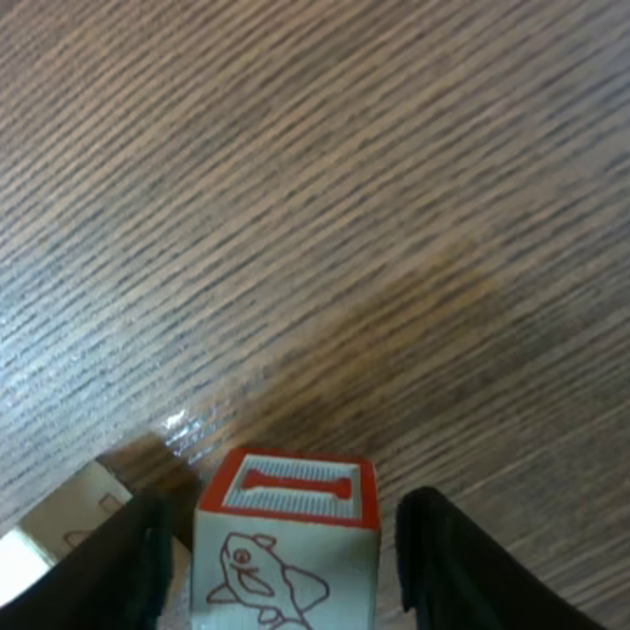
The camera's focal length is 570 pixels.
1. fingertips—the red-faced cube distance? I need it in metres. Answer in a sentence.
Measured at the fingertips, my distance to the red-faced cube is 0.007 m.
